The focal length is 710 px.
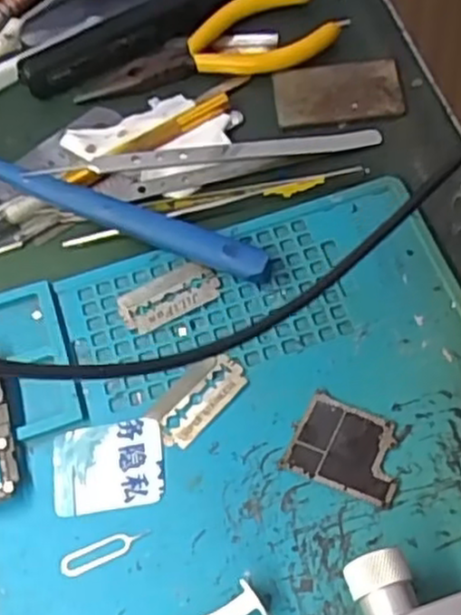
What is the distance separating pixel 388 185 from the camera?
32.5 cm

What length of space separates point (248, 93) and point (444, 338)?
0.164 metres

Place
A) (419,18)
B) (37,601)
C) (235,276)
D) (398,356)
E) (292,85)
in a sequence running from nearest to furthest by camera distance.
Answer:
(37,601), (398,356), (235,276), (292,85), (419,18)

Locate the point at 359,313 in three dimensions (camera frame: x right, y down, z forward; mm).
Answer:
(53, 3, 291)

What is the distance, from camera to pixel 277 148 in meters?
0.338

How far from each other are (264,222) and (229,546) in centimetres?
14.5

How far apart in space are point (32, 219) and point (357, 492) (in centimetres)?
19.2

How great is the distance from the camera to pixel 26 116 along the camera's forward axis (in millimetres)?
382

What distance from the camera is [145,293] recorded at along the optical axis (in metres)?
0.310

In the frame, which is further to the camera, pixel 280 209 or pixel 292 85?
pixel 292 85

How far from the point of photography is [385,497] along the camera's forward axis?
245 millimetres

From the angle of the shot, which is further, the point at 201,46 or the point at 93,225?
the point at 201,46

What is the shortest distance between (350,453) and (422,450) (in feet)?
0.088

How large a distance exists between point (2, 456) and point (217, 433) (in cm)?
8.0

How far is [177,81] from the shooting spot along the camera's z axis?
1.252 feet

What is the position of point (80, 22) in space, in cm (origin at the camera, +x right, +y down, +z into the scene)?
(-7.2, -13.8, 40.1)

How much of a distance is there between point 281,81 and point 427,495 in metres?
0.220

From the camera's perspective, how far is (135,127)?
36.3 cm

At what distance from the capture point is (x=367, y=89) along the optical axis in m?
0.361

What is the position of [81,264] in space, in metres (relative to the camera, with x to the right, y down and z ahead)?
(-0.063, -0.016, 0.326)

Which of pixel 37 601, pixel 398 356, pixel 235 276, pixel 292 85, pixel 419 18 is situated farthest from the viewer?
pixel 419 18

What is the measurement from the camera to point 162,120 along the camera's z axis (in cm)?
36.4

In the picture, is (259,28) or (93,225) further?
(259,28)
